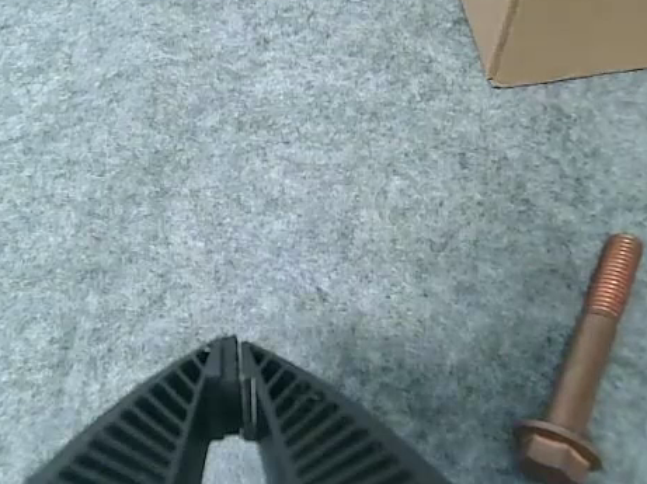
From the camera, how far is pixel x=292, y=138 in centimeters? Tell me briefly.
The range from the camera to pixel x=292, y=138 is 21.3cm.
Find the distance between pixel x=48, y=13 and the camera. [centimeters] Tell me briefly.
The distance between the lens and pixel x=48, y=13 is 24.3cm.
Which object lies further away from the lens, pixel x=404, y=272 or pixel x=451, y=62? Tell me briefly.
Between pixel x=451, y=62 and pixel x=404, y=272, the one that lies farther from the camera is pixel x=451, y=62.
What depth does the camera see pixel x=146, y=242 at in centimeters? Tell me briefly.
Pixel x=146, y=242 appears at a camera distance of 19.6cm.
